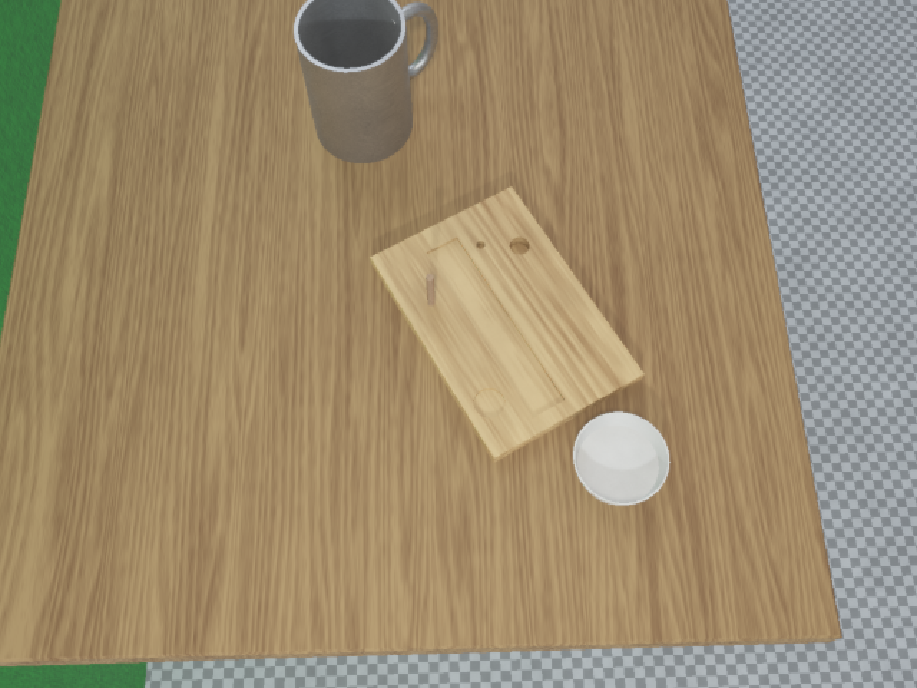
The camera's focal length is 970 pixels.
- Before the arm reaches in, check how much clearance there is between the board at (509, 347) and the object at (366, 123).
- ~7.8 cm
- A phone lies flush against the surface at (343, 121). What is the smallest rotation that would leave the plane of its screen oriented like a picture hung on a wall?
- ~0°
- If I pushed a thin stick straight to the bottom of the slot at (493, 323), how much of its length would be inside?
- ~0.3 cm
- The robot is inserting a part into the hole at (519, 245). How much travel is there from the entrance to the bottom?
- ~1.0 cm
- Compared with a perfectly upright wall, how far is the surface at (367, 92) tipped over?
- ~0°
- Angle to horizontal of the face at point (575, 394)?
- ~0°
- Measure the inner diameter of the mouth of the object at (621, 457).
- ~6.2 cm
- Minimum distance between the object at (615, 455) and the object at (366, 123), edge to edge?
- ~27.0 cm
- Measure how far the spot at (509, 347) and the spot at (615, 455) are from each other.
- ~10.7 cm
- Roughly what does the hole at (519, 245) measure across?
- ~1.5 cm
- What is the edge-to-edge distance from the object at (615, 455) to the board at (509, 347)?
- ~1.3 cm
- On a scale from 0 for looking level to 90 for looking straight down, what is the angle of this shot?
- ~66°
